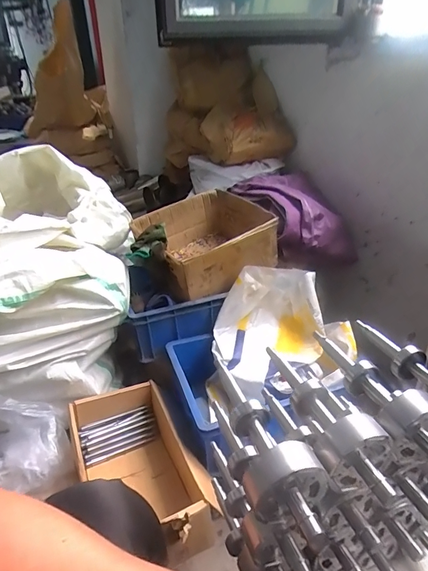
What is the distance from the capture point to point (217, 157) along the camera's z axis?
4.530 ft

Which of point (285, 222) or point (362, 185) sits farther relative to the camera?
point (362, 185)

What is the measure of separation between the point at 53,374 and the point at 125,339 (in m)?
0.231

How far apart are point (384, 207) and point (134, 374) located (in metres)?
0.855

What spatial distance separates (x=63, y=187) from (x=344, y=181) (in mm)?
866

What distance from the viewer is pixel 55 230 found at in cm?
84.4

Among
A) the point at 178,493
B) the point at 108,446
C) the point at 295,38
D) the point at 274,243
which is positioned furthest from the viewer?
the point at 295,38

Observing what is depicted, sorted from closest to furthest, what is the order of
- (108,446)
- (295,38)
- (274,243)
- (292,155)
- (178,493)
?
(178,493)
(108,446)
(274,243)
(295,38)
(292,155)

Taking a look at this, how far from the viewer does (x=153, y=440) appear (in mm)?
906

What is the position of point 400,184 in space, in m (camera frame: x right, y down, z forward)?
(0.516, -0.280, 1.082)

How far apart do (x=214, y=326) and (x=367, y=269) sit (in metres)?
0.593

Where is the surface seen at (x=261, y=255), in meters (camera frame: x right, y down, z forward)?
(0.121, -0.075, 0.995)

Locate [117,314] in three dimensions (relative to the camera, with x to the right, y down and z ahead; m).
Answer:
(-0.217, 0.065, 0.880)

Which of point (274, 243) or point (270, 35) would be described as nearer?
point (274, 243)

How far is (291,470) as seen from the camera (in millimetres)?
235

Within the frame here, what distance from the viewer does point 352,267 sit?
128.0 cm

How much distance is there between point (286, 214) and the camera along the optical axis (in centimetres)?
106.7

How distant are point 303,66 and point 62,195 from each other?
2.831ft

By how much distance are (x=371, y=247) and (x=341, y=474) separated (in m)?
1.073

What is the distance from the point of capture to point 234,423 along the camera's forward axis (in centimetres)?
29.7

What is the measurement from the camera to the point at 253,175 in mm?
1343

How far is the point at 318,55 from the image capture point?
3.945ft
